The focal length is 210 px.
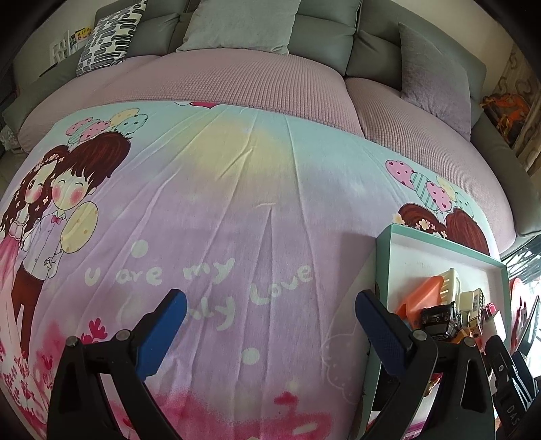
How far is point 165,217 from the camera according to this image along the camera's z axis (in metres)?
0.180

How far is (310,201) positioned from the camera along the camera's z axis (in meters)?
0.209

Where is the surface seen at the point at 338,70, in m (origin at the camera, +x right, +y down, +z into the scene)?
(0.278, -0.655, 0.613)

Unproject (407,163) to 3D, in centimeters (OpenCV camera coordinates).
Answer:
(23.2, -11.7, 27.9)

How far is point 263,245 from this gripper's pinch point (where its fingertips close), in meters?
0.057

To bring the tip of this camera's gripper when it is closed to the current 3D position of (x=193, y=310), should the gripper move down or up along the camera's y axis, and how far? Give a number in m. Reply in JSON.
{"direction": "down", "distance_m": 0.026}

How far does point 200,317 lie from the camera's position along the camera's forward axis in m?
0.147

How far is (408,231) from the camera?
17.6 centimetres

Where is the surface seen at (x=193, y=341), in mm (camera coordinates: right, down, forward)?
(-58, 83, 137)

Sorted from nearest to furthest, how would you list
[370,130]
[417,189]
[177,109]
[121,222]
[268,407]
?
[268,407] → [121,222] → [417,189] → [177,109] → [370,130]

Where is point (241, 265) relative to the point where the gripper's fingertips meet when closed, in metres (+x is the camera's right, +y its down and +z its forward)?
(-0.023, -0.008, 0.041)

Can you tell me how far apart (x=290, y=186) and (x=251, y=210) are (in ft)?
0.170

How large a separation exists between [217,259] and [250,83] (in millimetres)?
381

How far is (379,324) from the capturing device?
0.270ft

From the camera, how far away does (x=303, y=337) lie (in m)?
0.148

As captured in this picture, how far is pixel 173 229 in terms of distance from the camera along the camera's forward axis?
6.94 inches

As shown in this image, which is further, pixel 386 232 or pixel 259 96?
pixel 259 96

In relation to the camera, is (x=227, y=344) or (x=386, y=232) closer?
(x=227, y=344)

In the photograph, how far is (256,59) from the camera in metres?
0.433

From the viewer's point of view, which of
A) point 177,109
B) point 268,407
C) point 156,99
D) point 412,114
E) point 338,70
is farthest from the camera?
point 338,70

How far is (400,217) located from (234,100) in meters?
0.330

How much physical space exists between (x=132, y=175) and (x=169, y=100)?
0.223 metres

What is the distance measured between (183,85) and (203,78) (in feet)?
0.169

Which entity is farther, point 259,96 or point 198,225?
point 259,96

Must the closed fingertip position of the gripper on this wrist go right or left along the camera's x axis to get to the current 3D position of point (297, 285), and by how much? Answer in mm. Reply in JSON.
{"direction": "right", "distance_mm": 23}

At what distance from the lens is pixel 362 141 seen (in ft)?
0.937

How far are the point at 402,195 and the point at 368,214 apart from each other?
8.0 centimetres
